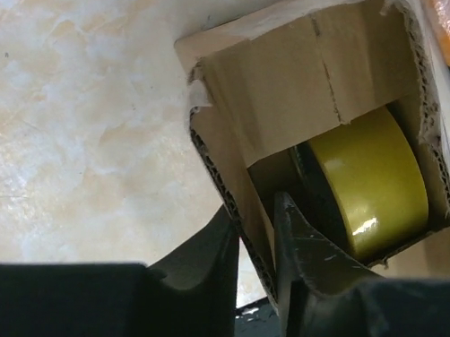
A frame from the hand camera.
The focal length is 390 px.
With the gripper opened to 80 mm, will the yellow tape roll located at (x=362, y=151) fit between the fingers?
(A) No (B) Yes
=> (B) Yes
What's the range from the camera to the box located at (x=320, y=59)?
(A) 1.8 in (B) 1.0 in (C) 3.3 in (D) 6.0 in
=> (D) 6.0 in
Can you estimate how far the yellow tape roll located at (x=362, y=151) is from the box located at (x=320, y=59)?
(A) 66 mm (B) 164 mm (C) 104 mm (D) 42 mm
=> (D) 42 mm
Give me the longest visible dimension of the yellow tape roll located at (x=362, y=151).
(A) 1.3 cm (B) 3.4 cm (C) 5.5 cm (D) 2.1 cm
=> (C) 5.5 cm
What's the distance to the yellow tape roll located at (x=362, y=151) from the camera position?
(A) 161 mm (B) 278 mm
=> (A) 161 mm
